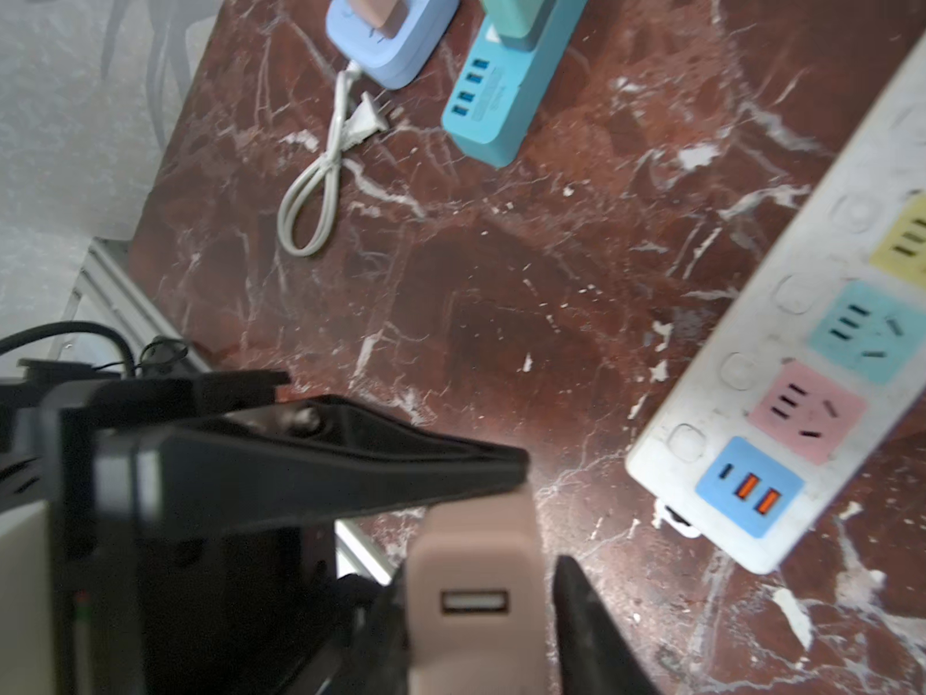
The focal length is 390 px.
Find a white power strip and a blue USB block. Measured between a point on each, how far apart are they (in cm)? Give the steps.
White power strip: at (921, 227), depth ≈ 17.3 cm
Blue USB block: at (504, 80), depth ≈ 26.0 cm
Offset across the image ≈ 21.4 cm
Depth offset = 26.0 − 17.3 = 8.7 cm
Straight-line distance = √(offset across the image² + depth offset²) = √(21.4² + 8.7²) = 23.1 cm
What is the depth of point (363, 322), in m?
0.33
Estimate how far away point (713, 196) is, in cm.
23.3
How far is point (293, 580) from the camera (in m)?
0.13
